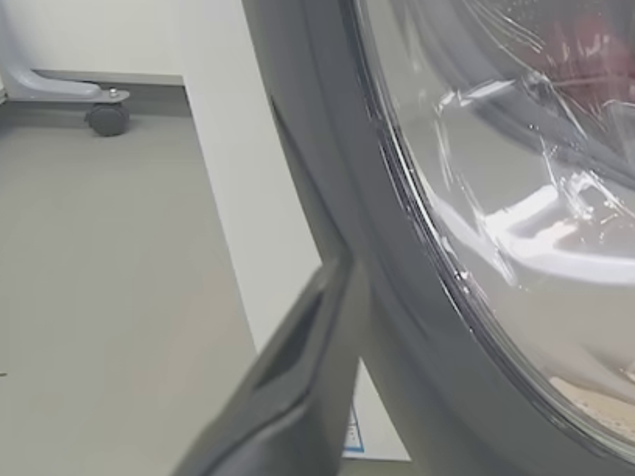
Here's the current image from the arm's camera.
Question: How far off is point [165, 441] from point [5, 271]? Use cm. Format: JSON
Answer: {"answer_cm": 24.3}

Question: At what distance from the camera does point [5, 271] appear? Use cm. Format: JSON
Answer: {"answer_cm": 75.6}

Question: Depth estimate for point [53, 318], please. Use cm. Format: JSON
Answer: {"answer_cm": 71.4}

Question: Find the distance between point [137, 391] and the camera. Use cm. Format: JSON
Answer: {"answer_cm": 65.4}

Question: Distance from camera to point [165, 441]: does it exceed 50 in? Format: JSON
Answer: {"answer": false}

